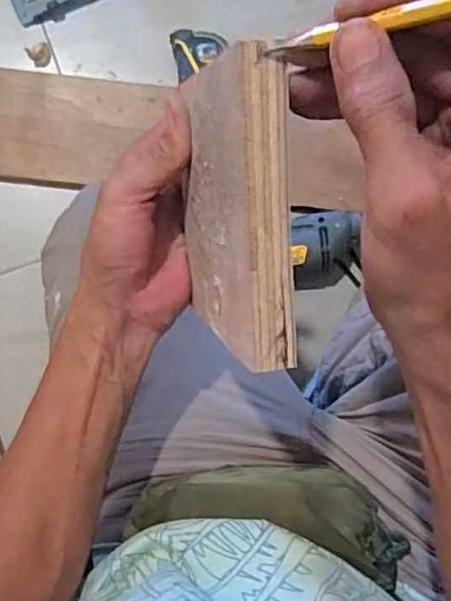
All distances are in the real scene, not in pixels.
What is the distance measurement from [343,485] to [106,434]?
0.583ft

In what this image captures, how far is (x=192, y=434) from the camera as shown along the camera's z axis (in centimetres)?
49.8

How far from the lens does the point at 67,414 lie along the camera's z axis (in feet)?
1.269

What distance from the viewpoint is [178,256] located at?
1.347ft

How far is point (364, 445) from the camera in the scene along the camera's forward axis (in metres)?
0.495

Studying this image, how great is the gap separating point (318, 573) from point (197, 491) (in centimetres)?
11.4

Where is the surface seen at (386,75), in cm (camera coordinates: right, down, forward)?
(5.9, -8.1, 23.5)

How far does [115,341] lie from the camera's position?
1.294ft

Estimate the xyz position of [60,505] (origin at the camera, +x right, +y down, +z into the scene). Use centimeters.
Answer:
(-10.5, 13.1, 38.1)

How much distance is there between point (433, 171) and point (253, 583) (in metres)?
0.245

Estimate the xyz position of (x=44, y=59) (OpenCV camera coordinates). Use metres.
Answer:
(-0.223, -0.293, 0.778)

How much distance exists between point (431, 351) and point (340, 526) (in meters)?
0.191

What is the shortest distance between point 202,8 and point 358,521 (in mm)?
650

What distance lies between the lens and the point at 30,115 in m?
0.763

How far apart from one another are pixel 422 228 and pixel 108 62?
65.6 cm

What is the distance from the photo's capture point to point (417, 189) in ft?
0.743

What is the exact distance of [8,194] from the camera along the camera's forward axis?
76.8cm

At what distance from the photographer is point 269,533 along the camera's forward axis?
36.1cm
